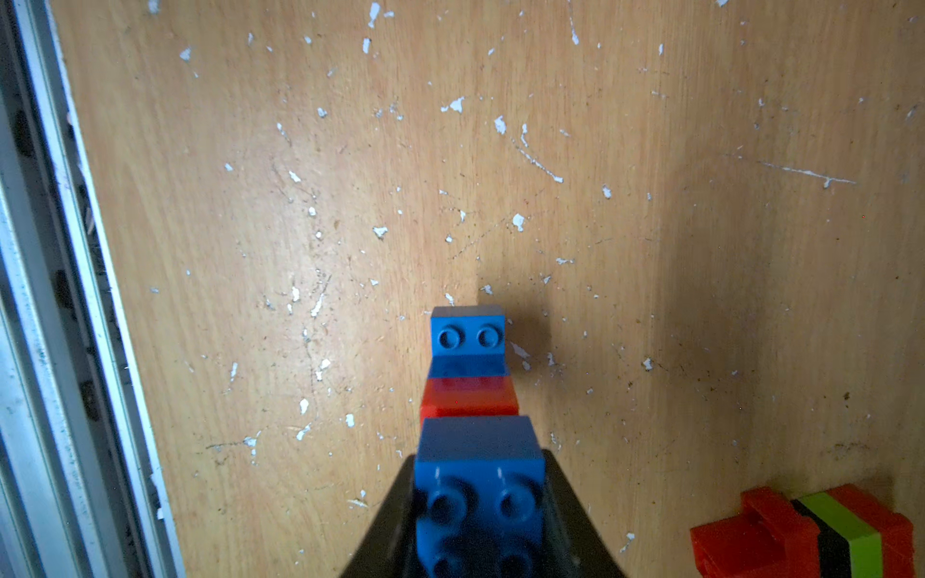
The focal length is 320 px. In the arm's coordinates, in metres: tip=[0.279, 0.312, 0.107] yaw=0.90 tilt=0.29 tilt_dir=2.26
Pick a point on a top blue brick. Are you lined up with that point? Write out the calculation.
Top blue brick: pixel (467, 330)
Spot straight below the gripper: (470, 471)
Gap right in the image ≈ 0.000 m
Gap up in the image ≈ 0.027 m
Image right, in the arm's axes = (cos(yaw), sin(yaw)) = (cos(0.90), sin(0.90)) = (0.622, 0.783)
Image up, in the arm's axes = (-sin(yaw), cos(yaw)) = (-0.783, 0.622)
Move = gap right × image right + gap up × image up = 0.000 × (0.622, 0.783) + 0.027 × (-0.783, 0.622) = (-0.021, 0.017) m
Goal = tip + move = (0.279, 0.312) + (-0.021, 0.017) = (0.258, 0.329) m
Distance to move = √((-0.021)² + 0.017²) = 0.027 m
Lined up (within 0.02 m)? 0.027 ≥ 0.02, so no
